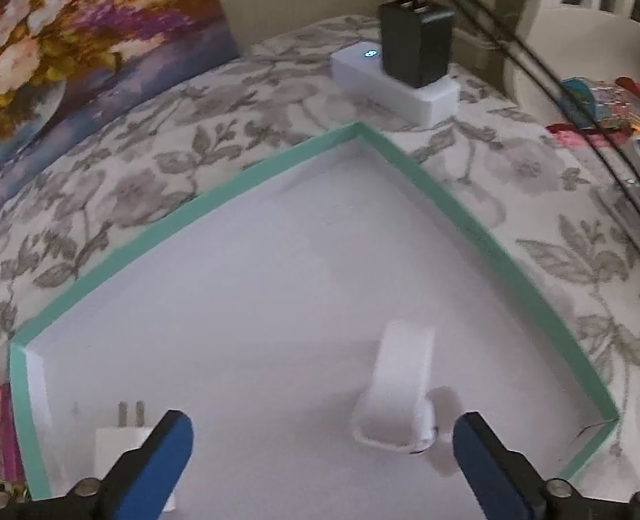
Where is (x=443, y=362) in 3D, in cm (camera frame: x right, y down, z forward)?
(6.1, 4.9, 16.2)

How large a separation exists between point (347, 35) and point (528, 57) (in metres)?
0.221

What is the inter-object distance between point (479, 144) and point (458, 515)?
249 mm

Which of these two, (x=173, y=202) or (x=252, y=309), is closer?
(x=252, y=309)

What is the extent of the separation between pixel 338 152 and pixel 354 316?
0.374 feet

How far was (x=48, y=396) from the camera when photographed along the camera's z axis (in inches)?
7.06

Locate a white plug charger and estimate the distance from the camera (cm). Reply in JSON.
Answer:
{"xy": [124, 430], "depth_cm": 13.7}

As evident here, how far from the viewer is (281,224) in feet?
0.720

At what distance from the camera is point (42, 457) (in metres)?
0.144

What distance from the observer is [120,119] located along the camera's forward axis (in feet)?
1.161

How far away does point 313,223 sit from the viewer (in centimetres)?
21.6

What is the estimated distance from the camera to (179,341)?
0.187m

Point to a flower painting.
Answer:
(3,60)

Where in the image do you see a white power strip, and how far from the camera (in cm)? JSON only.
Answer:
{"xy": [394, 83], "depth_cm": 25.5}

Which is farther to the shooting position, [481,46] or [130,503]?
[481,46]

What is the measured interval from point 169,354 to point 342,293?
0.104 m

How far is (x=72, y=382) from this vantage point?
18.2 centimetres

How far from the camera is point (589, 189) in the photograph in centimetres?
21.4

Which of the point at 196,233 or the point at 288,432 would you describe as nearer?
the point at 288,432

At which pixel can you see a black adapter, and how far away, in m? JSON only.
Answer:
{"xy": [414, 42], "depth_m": 0.210}

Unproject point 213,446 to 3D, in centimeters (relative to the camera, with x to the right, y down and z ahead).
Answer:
(-5.4, 9.2, 15.3)
